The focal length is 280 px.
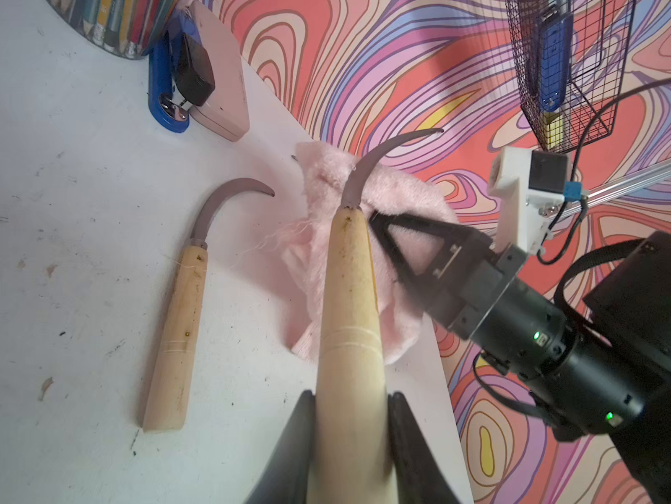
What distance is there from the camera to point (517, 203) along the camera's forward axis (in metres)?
0.20

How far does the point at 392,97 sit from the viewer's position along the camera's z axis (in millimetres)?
561

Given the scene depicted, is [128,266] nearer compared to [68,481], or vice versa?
[68,481]

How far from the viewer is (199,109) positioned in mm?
306

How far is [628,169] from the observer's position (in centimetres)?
70.5

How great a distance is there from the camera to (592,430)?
0.589 feet

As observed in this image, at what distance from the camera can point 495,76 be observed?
540 millimetres

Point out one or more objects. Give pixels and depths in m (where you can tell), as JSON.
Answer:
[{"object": "fluffy pink rag", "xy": [404, 196], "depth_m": 0.218}, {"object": "pale wooden-handled small sickle", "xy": [349, 279]}]

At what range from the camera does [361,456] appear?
67 mm

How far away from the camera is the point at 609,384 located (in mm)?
170

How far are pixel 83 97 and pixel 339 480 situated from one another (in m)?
0.30

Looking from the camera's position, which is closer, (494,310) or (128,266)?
(494,310)

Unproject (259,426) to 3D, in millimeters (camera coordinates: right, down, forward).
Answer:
(-67, 145, 256)

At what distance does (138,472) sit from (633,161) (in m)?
1.08

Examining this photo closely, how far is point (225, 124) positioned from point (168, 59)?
0.07m

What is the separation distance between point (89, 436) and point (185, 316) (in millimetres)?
76

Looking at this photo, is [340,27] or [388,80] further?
[388,80]

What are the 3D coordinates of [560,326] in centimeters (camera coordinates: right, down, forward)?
(15.0, 4.6, 18.2)
